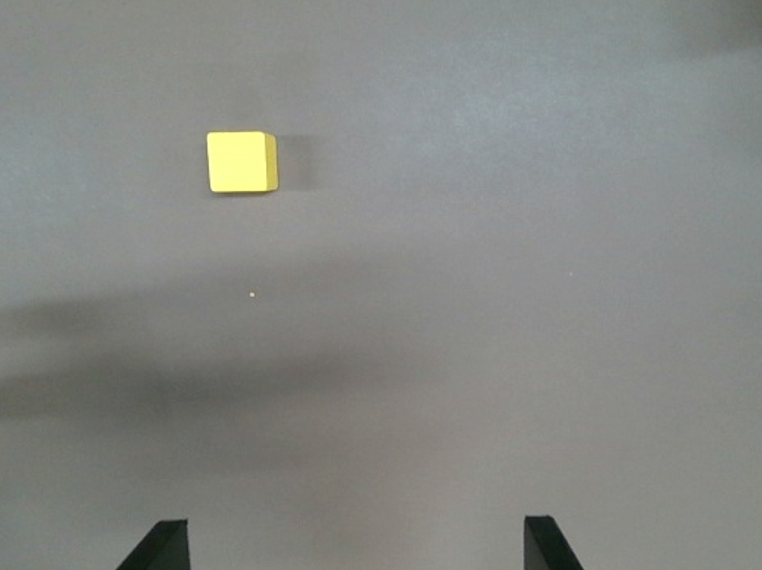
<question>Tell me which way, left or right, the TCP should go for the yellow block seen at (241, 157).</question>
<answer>It's left for the yellow block seen at (241, 157).</answer>
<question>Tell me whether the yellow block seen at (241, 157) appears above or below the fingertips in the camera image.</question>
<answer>In the camera image, the yellow block seen at (241, 157) is above the fingertips.</answer>
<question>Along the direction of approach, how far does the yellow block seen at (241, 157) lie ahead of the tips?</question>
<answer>0.340 meters from the fingertips.</answer>
